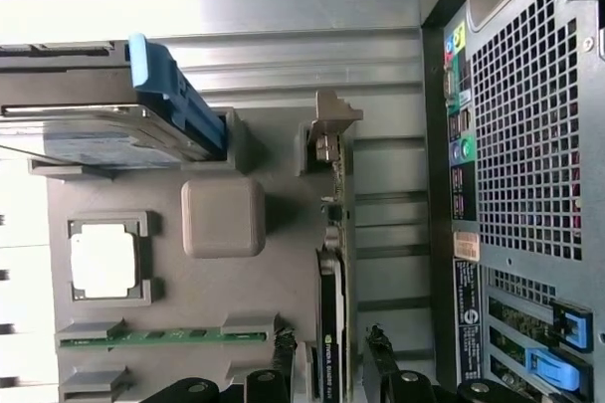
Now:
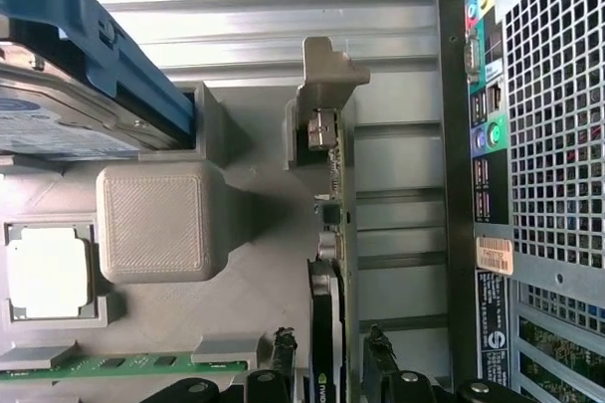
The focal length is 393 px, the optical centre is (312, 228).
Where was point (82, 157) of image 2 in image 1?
[131, 166]
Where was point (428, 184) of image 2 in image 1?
[414, 188]
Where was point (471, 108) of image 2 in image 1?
[449, 126]
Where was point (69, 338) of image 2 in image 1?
[118, 315]
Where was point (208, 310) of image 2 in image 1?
[232, 293]
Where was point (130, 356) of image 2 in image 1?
[168, 330]
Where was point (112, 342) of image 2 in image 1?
[154, 319]
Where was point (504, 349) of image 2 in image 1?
[478, 325]
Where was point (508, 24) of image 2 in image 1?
[474, 63]
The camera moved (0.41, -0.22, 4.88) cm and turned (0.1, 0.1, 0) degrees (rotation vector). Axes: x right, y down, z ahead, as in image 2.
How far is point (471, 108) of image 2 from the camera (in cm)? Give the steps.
Same point in image 1: (449, 126)
Lens distortion: small
Without the rotation = (449, 126) rotated by (-0.1, -0.1, 0) degrees = (448, 127)
Parallax in x = 448 - 471 = -23 px
Pixels from centre = 448 - 312 = 136 px
Depth = (focal length × move right - pixels from centre × move ahead) / parallax = (393 × 0.41 - 136 × 4.88) / (-23) = (161.13 - 663.68) / (-23) = -502.55 / (-23) = 21.9 cm
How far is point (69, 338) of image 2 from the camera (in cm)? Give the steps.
Same point in image 1: (118, 315)
Lens distortion: small
Without the rotation = (118, 315) rotated by (-0.1, -0.1, 0) degrees = (117, 316)
Parallax in x = 117 - 69 = 48 px
Pixels from centre = 117 - 312 = -195 px
Depth = (focal length × move right - pixels from centre × move ahead) / parallax = (393 × 0.41 - (-195) × 4.88) / 48 = (161.13 - (-951.6)) / 48 = 1112.73 / 48 = 23.2 cm
